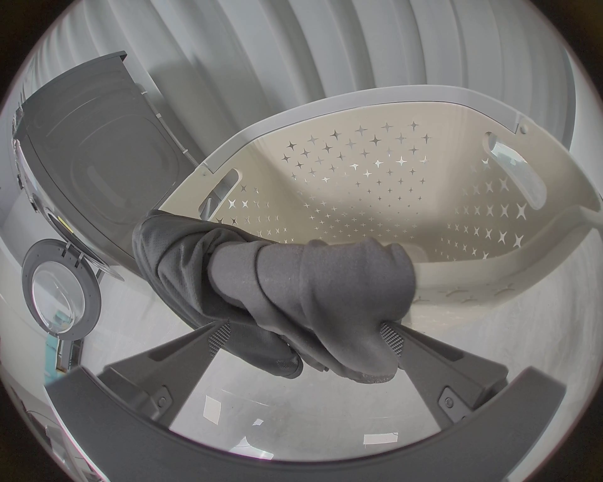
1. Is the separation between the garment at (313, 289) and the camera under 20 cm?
Yes.
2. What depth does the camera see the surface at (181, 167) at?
42.1 cm.
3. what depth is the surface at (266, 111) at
51.9 cm.
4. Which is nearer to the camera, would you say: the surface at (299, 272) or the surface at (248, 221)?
The surface at (299, 272).
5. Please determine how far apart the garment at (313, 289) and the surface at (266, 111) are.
69.8 cm.
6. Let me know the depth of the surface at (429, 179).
22.7 cm.
